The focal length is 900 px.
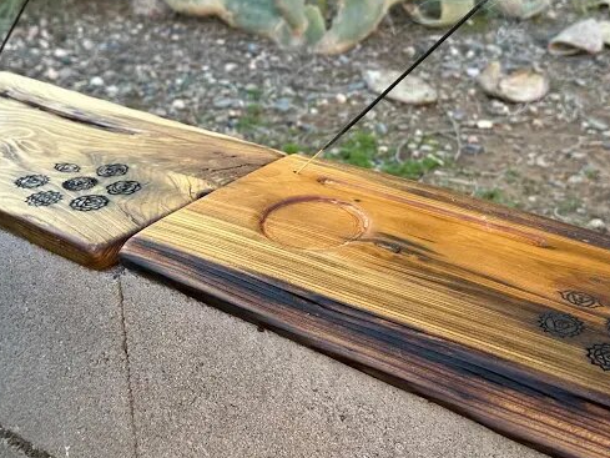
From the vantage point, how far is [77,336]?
1118mm

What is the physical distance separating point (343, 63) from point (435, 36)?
1.15ft

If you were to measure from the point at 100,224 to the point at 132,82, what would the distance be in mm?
1790

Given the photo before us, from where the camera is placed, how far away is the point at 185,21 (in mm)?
3225

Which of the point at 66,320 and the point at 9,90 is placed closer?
the point at 66,320

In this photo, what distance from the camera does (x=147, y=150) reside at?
1243 mm

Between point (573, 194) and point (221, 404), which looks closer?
point (221, 404)

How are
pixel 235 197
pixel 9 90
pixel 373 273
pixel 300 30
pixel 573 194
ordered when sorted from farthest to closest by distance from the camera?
pixel 300 30 > pixel 573 194 > pixel 9 90 > pixel 235 197 > pixel 373 273

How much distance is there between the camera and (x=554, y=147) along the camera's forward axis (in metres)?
2.33

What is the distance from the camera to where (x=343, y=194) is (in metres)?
1.10

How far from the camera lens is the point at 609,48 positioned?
2871 millimetres

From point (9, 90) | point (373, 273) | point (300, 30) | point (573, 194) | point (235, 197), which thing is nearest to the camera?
point (373, 273)

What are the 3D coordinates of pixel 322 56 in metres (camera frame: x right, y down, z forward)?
(0.06, -0.56, 2.90)

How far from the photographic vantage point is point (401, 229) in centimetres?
101

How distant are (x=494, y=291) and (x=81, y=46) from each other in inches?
96.1

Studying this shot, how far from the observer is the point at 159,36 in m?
3.10

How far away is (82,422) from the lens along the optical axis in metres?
1.19

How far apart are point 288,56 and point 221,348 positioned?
206 cm

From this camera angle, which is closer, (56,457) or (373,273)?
(373,273)

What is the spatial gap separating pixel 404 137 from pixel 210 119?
0.55m

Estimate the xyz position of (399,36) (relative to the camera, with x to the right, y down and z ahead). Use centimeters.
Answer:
(32, -66, 304)

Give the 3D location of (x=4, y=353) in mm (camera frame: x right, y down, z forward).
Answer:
(-397, 163, 1233)

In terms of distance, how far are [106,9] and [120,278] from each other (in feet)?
8.27
